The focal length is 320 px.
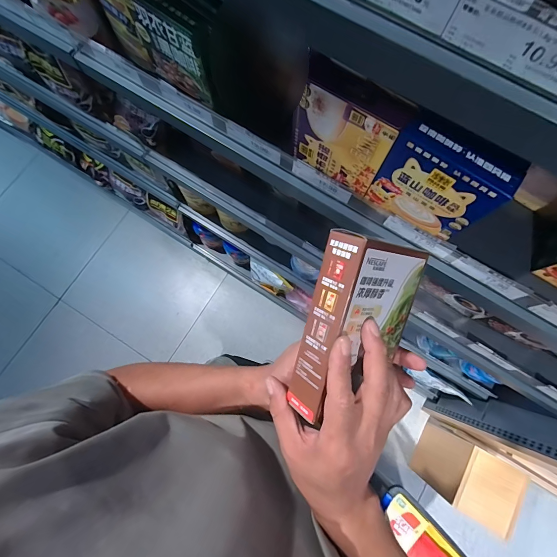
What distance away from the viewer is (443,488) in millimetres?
1135

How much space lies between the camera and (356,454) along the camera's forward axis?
24.8 cm

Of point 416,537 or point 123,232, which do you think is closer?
point 416,537

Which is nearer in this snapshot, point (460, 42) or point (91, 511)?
point (91, 511)

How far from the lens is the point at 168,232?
152.0 cm

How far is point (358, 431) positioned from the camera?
9.84 inches

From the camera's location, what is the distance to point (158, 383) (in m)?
0.371

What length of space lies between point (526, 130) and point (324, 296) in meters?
0.234

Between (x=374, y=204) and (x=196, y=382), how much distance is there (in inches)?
13.81

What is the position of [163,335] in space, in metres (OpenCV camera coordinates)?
(-0.523, 0.260, 1.458)

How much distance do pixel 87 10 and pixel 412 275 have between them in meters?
0.606

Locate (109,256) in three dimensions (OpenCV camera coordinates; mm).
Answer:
(-812, -103, 1541)

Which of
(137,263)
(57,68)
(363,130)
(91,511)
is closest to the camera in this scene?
(91,511)

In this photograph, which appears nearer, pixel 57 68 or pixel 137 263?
pixel 57 68

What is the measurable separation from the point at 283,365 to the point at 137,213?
1.473 metres

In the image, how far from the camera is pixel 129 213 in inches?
61.91

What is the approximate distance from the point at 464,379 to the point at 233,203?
901 mm

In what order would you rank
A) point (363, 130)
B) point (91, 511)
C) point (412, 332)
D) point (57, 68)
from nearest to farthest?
point (91, 511)
point (363, 130)
point (57, 68)
point (412, 332)

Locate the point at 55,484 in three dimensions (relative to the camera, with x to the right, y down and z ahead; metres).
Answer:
(-0.130, 0.120, 0.187)

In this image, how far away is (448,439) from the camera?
4.082 ft

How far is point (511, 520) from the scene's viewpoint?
3.241 feet

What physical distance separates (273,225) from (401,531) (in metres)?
0.808

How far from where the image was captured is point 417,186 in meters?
0.390
